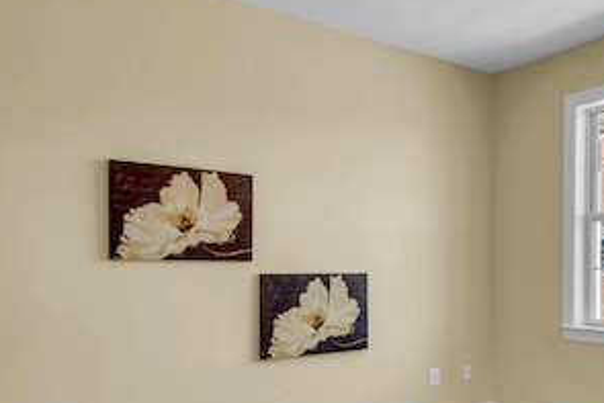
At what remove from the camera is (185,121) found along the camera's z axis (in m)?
3.42

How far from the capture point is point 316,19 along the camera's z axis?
383 centimetres

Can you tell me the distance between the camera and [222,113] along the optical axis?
3.53 meters

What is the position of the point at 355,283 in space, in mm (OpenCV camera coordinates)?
(360, 539, 3836)

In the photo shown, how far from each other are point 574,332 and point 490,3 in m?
2.16

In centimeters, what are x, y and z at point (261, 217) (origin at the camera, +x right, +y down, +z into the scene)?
(-21, 11, 359)

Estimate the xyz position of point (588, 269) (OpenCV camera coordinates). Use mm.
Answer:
(1974, 455, 3807)

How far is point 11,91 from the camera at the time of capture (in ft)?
10.00

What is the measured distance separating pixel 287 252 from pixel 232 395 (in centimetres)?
89

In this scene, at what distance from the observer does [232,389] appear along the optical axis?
11.1ft

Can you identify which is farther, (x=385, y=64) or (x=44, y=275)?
(x=385, y=64)

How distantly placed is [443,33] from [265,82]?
121cm

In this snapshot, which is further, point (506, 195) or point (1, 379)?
point (506, 195)

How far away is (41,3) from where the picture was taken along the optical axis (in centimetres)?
315

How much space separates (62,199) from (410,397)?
2.48 meters

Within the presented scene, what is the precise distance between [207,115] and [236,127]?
0.17 metres

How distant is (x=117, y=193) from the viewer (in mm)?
3177

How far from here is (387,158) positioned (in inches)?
161

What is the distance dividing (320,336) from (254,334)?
0.43 meters

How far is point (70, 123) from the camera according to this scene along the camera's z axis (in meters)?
3.15
